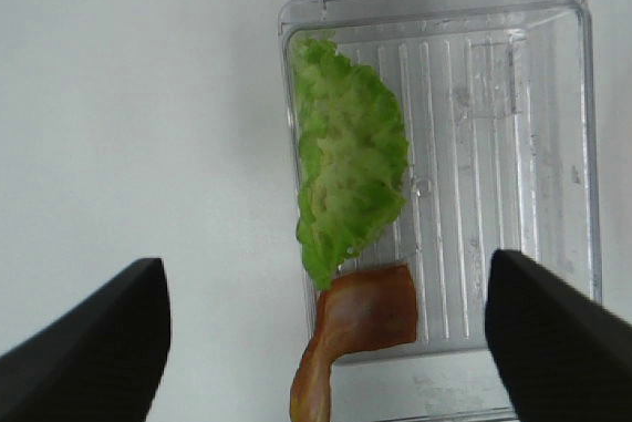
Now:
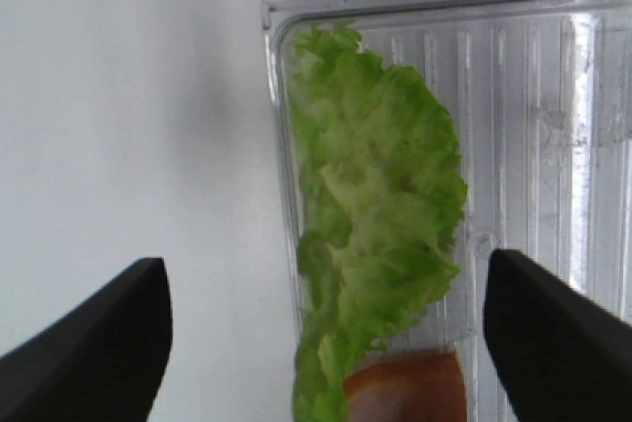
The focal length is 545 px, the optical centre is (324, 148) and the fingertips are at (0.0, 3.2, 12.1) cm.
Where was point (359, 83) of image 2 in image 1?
[336, 74]
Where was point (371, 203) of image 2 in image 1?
[345, 153]
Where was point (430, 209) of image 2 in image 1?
[385, 160]
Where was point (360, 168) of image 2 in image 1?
[337, 129]
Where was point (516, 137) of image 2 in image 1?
[439, 113]
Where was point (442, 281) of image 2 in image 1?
[395, 209]
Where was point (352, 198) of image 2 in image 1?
[333, 149]
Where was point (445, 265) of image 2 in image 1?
[396, 196]
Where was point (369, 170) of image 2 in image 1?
[343, 130]
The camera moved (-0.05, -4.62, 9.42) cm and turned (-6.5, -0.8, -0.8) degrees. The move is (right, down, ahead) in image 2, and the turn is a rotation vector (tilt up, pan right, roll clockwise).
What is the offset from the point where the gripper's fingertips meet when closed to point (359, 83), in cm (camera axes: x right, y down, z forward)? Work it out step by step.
Same point in image 1: (336, 74)
Lens distortion: small
Without the rotation = (336, 74) rotated by (6.5, 0.8, 0.8) degrees = (345, 10)
Parallax in y = 10 - 83 = -73 px
Pixels from centre = 10 - 148 = -138 px
Depth = (focal length × move down - pixels from centre × move ahead) / parallax = (545 × (-4.62) - (-138) × 9.42) / (-73) = (-2517.9 - (-1299.96)) / (-73) = -1217.94 / (-73) = 16.7 cm
Right of the camera = (x - centre x) × depth / focal length = (359 - 324) × 16.7 / 545 = 1.1 cm
Down from the camera = (y - centre y) × depth / focal length = (83 - 148) × 16.7 / 545 = -2.0 cm
Offset = (right, down, depth) - fingertips = (1.1, -2.0, 16.7) - (0.0, 3.2, 12.1) = (1.1, -5.2, 4.6) cm
Between the fingers? no
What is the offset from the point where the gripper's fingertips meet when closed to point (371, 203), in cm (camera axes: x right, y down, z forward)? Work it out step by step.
Same point in image 1: (345, 153)
Lens distortion: small
Without the rotation = (345, 153) rotated by (6.5, 0.8, 0.8) degrees = (353, 91)
Parallax in y = 91 - 203 = -112 px
Pixels from centre = 91 - 148 = -57 px
Depth = (focal length × move down - pixels from centre × move ahead) / parallax = (545 × (-4.62) - (-57) × 9.42) / (-112) = (-2517.9 - (-536.94)) / (-112) = -1980.96 / (-112) = 17.7 cm
Right of the camera = (x - centre x) × depth / focal length = (371 - 324) × 17.7 / 545 = 1.5 cm
Down from the camera = (y - centre y) × depth / focal length = (203 - 148) × 17.7 / 545 = 1.8 cm
Offset = (right, down, depth) - fingertips = (1.5, 1.8, 17.7) - (0.0, 3.2, 12.1) = (1.5, -1.4, 5.6) cm
Between the fingers? no
